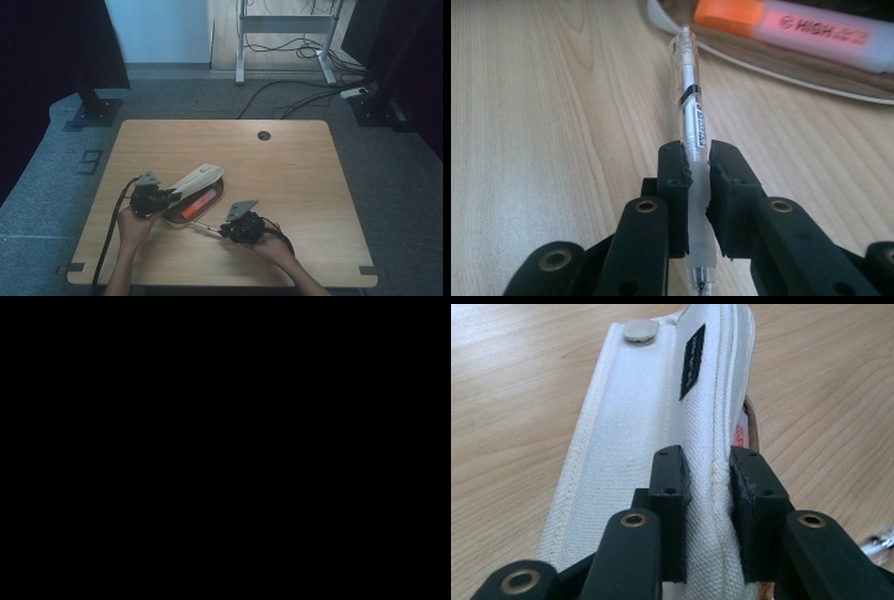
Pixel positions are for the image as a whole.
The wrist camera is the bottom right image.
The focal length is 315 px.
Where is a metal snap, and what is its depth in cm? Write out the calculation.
Location: (641, 330)
Endpoints: (623, 331), (657, 331)
Apparent span = 657 - 623 = 34 px
Physical span ≈ 2.6 cm
Distance from the camera = focal length × physical span / apparent span = 315 × 2.6 / 34 = 24.1 cm
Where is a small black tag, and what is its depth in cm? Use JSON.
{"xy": [693, 359], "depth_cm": 15.3}
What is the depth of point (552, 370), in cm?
23.5
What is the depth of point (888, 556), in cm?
19.8
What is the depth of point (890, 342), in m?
0.356
